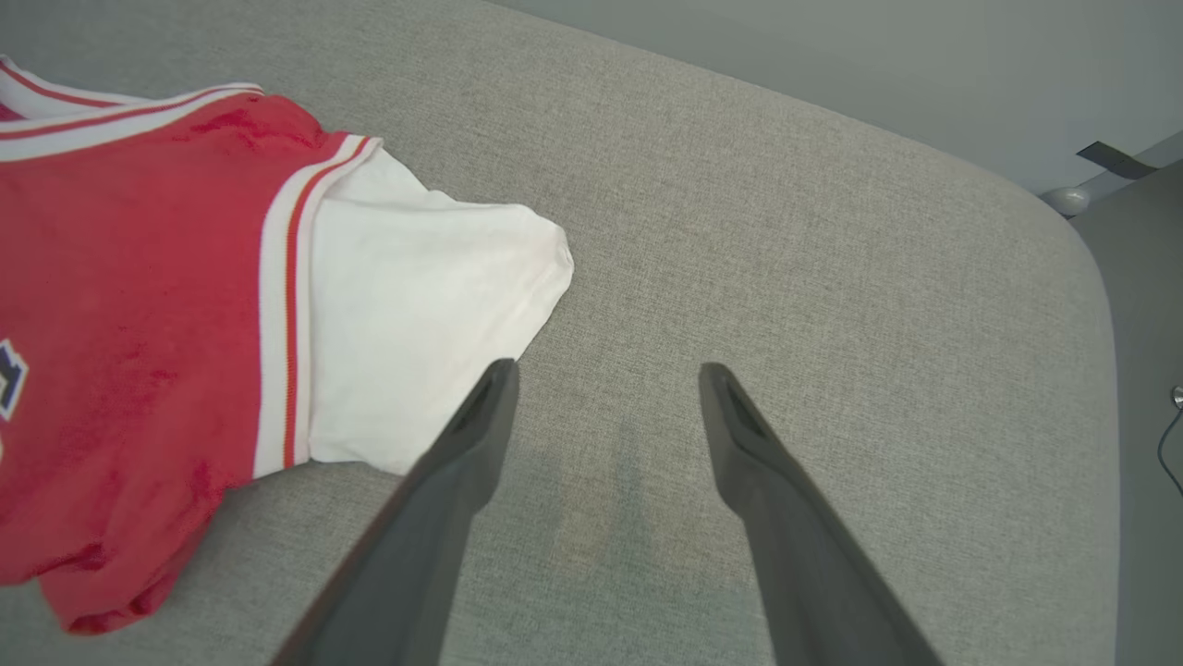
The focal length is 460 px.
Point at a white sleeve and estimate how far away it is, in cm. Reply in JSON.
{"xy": [441, 271], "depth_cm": 19.3}
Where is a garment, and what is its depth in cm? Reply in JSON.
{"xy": [264, 303], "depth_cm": 16.8}
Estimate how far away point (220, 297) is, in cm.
16.3
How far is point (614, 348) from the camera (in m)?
0.206
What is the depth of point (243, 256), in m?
0.168
